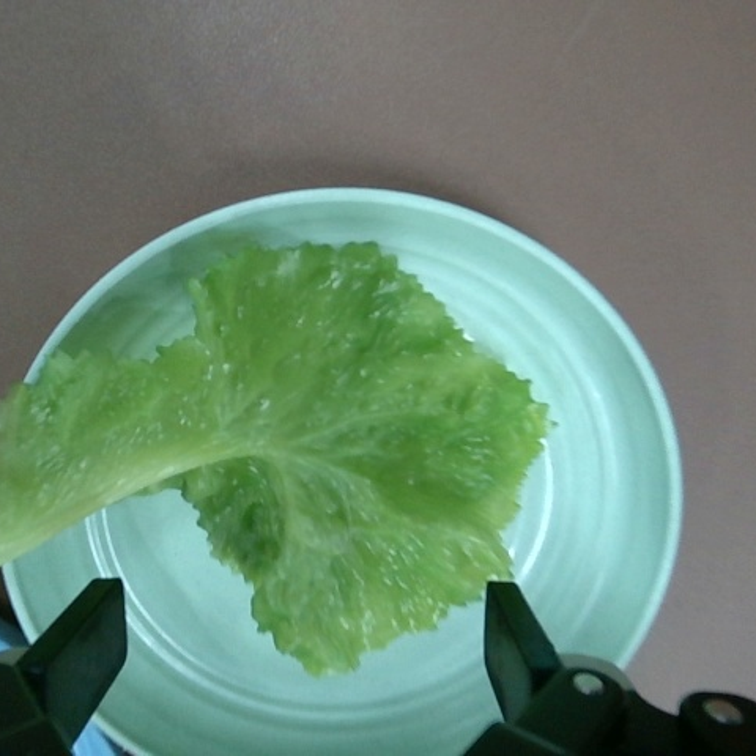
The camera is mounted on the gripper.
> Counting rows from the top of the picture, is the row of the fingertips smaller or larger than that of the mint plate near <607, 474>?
Larger
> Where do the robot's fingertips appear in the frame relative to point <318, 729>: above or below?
Above
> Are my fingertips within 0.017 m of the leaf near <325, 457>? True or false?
False
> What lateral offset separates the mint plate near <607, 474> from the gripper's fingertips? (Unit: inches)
Right: 3.6 in
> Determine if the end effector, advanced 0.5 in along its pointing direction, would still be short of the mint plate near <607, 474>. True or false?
True
